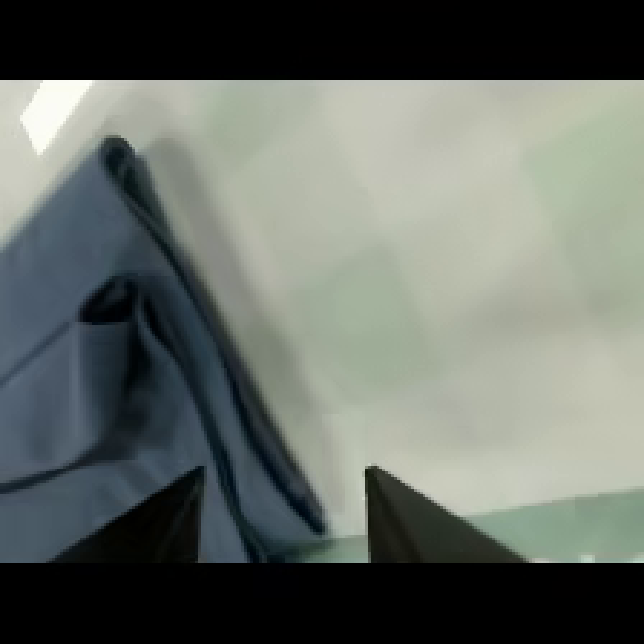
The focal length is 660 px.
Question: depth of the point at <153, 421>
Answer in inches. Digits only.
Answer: 11.5

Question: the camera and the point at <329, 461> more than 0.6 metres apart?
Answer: Nope.

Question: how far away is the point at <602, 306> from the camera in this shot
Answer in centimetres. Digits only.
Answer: 15.8

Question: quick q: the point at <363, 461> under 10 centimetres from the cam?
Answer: Nope.

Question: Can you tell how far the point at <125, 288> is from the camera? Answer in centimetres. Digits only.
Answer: 26.5

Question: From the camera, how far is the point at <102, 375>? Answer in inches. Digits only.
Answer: 11.2

